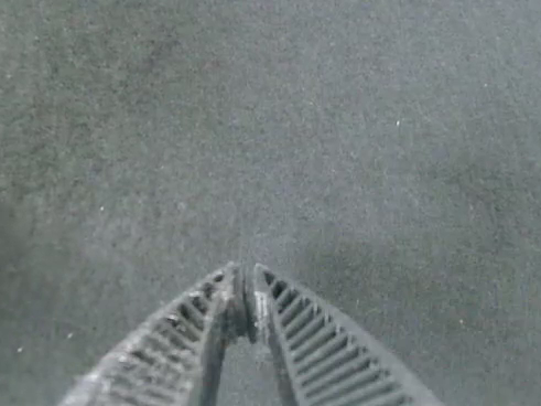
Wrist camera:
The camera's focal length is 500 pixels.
(1) Is the point at (x=223, y=215) nearer the camera than the point at (x=447, y=40), or is it the reverse?
Solution: The point at (x=223, y=215)
(2) How far off is the point at (x=441, y=376) from whoever took this picture (inches)?
Solution: 6.8 inches
(3) Which has the larger distance to the camera, the point at (x=289, y=343) or the point at (x=61, y=114)?
Solution: The point at (x=61, y=114)
(4) Need depth of the point at (x=421, y=152) from the camera. Report lengths in inches.
Solution: 7.9 inches
(5) The point at (x=223, y=141) is how far from the camera (inches)?
Solution: 7.5 inches
(6) How far from the point at (x=61, y=114) is the point at (x=447, y=40) (inches)?
Solution: 6.4 inches
